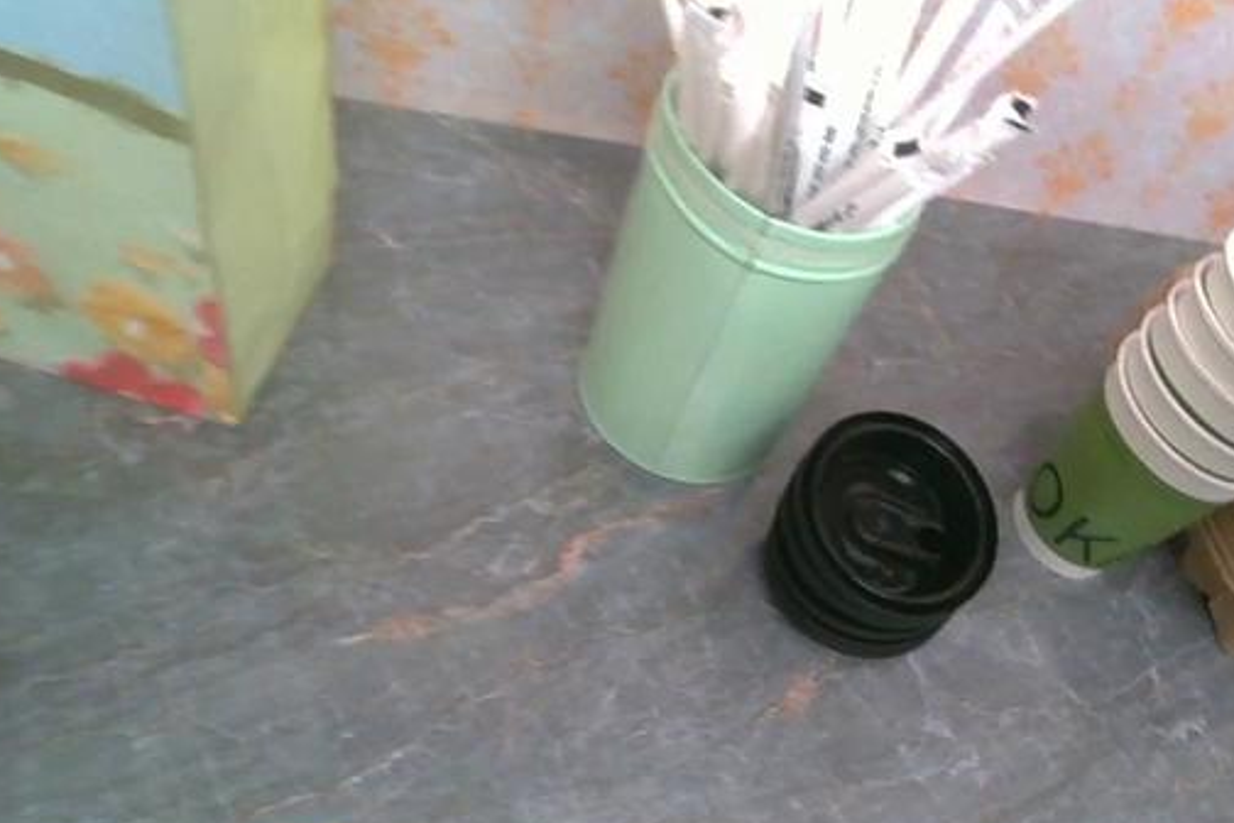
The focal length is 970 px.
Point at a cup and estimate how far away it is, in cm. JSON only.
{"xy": [730, 302], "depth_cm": 35.4}
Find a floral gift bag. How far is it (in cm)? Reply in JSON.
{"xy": [148, 167], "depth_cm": 29.0}
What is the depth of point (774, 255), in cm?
33.4
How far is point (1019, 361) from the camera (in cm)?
57.4
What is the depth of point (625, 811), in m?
0.365
